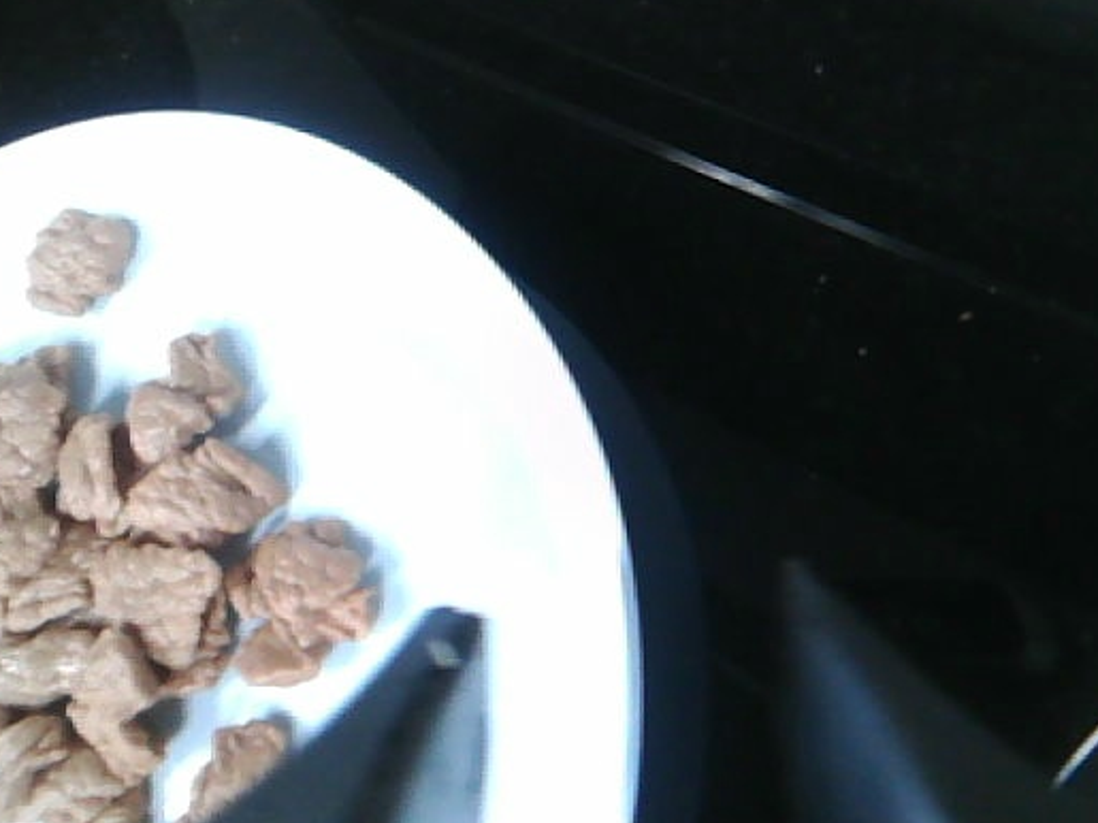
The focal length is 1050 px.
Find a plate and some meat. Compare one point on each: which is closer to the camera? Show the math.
Plate: at (418, 412), depth ≈ 17.4 cm
Meat: at (77, 263), depth ≈ 19.5 cm
Depths: 17.4 < 19.5
Closer to the camera: plate
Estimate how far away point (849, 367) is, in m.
0.16
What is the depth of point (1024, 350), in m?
0.16
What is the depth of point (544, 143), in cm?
18.7
